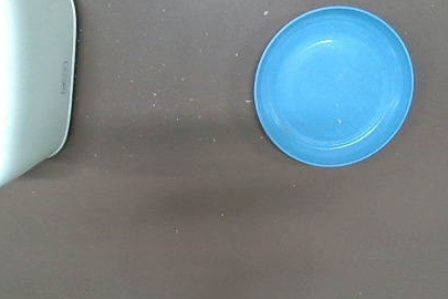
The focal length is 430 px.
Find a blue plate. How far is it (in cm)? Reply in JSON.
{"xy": [332, 85], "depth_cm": 54.6}
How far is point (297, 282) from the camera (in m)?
0.629
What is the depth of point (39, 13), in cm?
41.7
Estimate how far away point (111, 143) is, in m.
0.565
